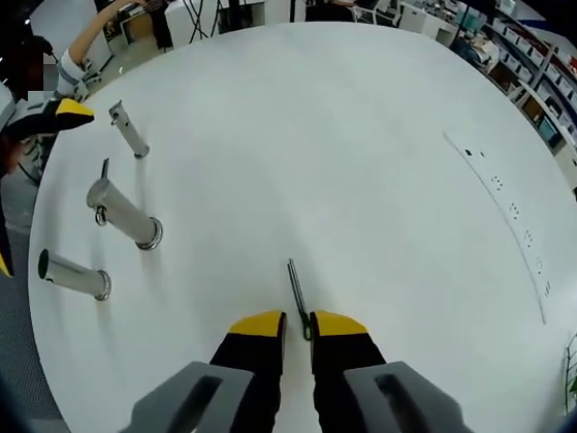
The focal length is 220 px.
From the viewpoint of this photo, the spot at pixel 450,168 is 178 millimeters away.
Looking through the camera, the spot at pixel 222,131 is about 189 millimeters away.
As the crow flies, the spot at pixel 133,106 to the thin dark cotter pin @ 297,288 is 314 millimeters.
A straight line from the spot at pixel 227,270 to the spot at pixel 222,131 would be 129 millimeters long.
